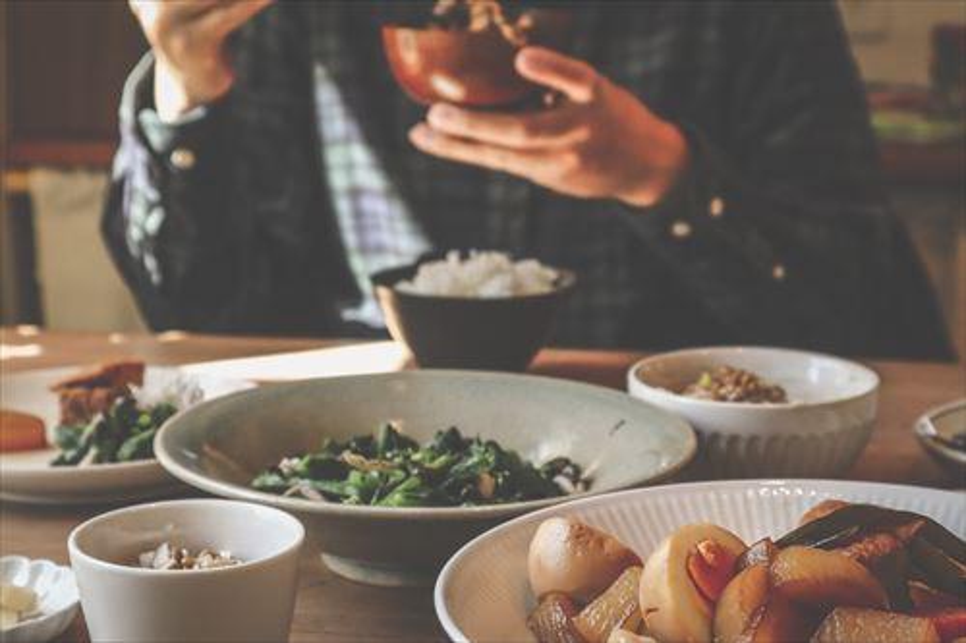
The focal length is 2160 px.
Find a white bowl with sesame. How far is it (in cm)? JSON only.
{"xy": [767, 427], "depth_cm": 102.7}
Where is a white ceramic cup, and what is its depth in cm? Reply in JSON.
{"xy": [188, 589], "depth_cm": 80.5}
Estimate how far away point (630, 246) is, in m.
1.75
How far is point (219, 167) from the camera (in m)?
1.74
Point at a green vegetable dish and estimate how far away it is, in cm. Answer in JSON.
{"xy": [418, 474], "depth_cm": 98.0}
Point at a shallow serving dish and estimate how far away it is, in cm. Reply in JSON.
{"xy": [422, 414], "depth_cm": 111.3}
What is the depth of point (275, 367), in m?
1.32
